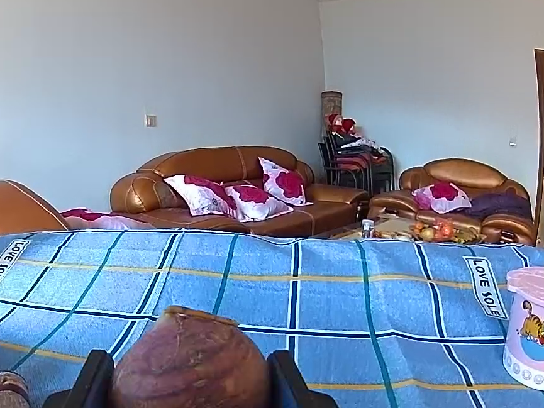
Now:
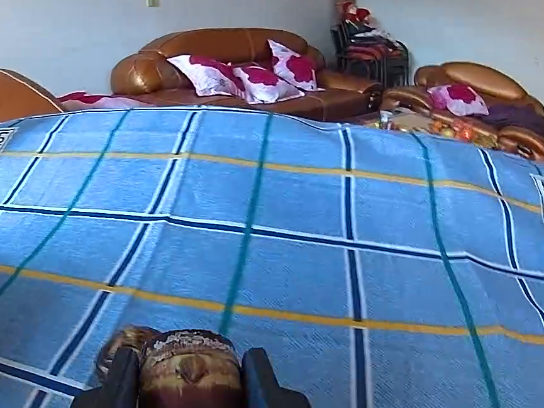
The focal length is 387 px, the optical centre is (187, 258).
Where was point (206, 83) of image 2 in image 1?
[199, 202]
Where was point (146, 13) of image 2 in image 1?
[144, 132]
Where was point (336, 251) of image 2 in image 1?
[279, 338]
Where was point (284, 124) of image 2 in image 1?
[247, 242]
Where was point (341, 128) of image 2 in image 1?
[295, 242]
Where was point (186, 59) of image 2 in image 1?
[181, 179]
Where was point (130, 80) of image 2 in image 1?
[128, 199]
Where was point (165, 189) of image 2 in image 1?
[149, 295]
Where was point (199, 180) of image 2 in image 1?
[176, 288]
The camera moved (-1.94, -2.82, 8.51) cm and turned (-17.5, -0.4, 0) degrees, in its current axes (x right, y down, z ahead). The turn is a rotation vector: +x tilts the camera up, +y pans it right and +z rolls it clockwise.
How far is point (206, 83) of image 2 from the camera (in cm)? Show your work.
In image 1: (199, 202)
Lens distortion: too large to triangulate
Depth by eye ≈ 207.8 cm
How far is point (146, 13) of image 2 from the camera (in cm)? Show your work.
In image 1: (144, 132)
Lens distortion: too large to triangulate
Depth by eye ≈ 230.9 cm
